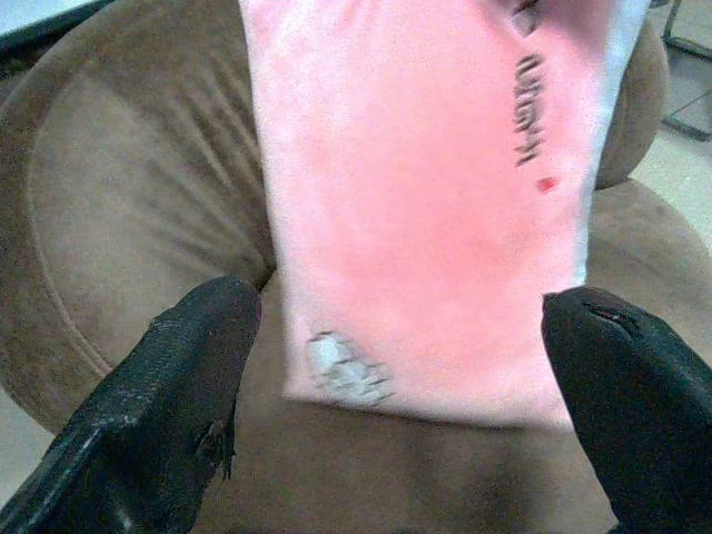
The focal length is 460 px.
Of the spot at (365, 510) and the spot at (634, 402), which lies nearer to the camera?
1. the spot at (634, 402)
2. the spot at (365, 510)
1. the spot at (634, 402)

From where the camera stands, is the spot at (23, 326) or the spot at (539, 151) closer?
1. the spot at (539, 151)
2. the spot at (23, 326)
1. the spot at (539, 151)

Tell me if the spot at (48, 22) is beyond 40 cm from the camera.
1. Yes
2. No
1. Yes

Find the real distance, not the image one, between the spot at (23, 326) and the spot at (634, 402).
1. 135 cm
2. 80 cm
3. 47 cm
3. 47 cm

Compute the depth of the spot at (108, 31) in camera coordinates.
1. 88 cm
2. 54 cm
2. 54 cm

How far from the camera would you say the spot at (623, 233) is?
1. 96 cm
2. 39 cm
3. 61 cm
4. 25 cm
3. 61 cm

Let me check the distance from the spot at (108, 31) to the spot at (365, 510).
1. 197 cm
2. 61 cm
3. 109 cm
2. 61 cm

